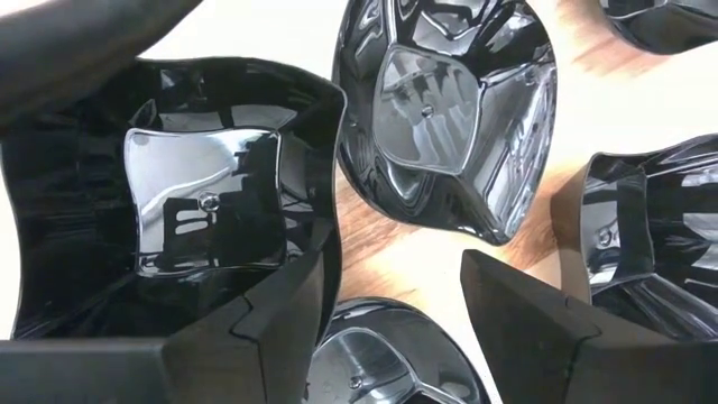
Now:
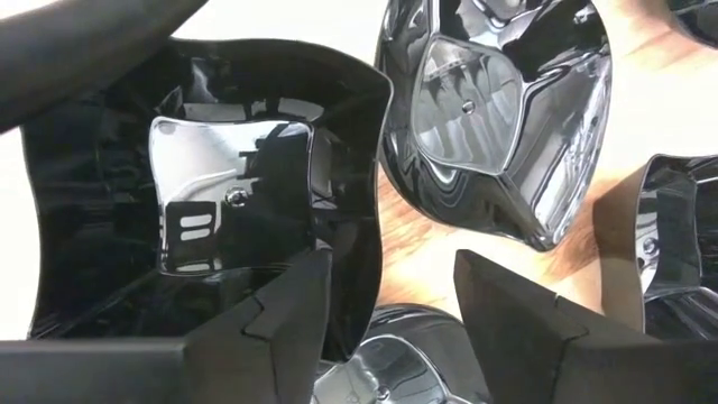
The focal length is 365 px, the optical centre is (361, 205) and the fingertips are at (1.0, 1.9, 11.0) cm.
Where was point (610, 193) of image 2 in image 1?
[564, 188]
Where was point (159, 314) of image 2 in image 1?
[139, 315]
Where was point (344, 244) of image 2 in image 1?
[316, 243]
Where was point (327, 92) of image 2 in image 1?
[288, 104]
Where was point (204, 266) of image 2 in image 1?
[182, 267]
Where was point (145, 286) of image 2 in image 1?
[125, 288]
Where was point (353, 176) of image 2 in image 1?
[318, 180]
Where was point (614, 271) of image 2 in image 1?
[569, 261]
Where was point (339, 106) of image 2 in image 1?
[302, 114]
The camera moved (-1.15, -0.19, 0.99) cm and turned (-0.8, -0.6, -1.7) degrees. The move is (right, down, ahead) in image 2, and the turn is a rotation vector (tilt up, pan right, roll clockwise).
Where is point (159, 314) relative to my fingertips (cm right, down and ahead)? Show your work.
In image 1: (139, 315)
Lens distortion: small
With the camera's turn undone = (139, 315) rotated by (0.8, 0.6, 1.7) degrees = (142, 302)
Parallax in x = 142 - 159 = -17 px
Pixels from centre = 142 - 361 = -219 px
Depth = (focal length × move right - pixels from centre × move ahead) / parallax = (365 × (-1.15) - (-219) × 0.99) / (-17) = (-419.75 - (-216.81)) / (-17) = -202.94 / (-17) = 11.9 cm
Right of the camera = (x - centre x) × depth / focal length = (159 - 361) × 11.9 / 365 = -6.6 cm
Down from the camera = (y - centre y) × depth / focal length = (314 - 205) × 11.9 / 365 = 3.6 cm
From the fingertips = (right, down, depth) - fingertips = (-6.6, 3.6, 11.9) - (1.0, 1.9, 11.0) = (-7.6, 1.7, 0.9) cm
Would closing now pinch that exact spot? no
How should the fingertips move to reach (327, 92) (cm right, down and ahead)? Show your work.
In image 1: (288, 104)
Lens distortion: small
With the camera's turn undone = (288, 104) rotated by (0.8, 0.6, 1.7) degrees = (295, 97)
Parallax in x = 295 - 327 = -32 px
Pixels from centre = 295 - 361 = -66 px
Depth = (focal length × move right - pixels from centre × move ahead) / parallax = (365 × (-1.15) - (-66) × 0.99) / (-32) = (-419.75 - (-65.34)) / (-32) = -354.41 / (-32) = 11.1 cm
Right of the camera = (x - centre x) × depth / focal length = (327 - 361) × 11.1 / 365 = -1.0 cm
Down from the camera = (y - centre y) × depth / focal length = (92 - 205) × 11.1 / 365 = -3.4 cm
From the fingertips = (right, down, depth) - fingertips = (-1.0, -3.4, 11.1) - (1.0, 1.9, 11.0) = (-2.0, -5.3, 0.1) cm
Would closing now pinch that exact spot? no
